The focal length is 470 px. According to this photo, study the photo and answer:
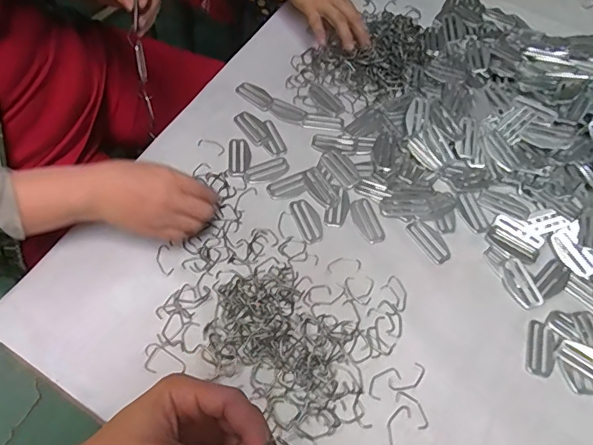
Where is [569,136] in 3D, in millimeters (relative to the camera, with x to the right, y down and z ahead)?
(345, -109, 635)

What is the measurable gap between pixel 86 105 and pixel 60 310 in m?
0.313

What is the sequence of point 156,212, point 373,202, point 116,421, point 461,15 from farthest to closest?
point 461,15 → point 373,202 → point 156,212 → point 116,421

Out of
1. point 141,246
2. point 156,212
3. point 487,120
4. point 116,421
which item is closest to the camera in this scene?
point 116,421

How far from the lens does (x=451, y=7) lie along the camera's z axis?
0.801 meters

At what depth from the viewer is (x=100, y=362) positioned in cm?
46.9

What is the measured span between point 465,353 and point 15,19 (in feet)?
2.102

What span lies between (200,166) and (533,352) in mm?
432

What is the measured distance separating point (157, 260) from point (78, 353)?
0.125 metres

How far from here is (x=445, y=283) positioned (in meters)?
0.551

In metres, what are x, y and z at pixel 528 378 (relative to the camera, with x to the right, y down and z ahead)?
(0.238, 0.160, 0.510)

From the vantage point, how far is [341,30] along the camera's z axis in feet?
2.254

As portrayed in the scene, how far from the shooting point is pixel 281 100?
66.8cm

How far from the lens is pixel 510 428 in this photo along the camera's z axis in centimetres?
48.1

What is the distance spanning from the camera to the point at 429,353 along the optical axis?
0.509 m

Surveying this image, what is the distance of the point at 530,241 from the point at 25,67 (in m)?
0.649

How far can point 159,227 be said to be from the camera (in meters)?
0.475

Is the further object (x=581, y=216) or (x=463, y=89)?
(x=463, y=89)

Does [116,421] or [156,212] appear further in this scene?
[156,212]

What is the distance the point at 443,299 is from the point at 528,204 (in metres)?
0.181

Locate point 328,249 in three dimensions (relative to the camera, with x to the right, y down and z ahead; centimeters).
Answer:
(3.6, 3.1, 55.5)

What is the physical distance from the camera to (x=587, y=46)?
78.1 centimetres
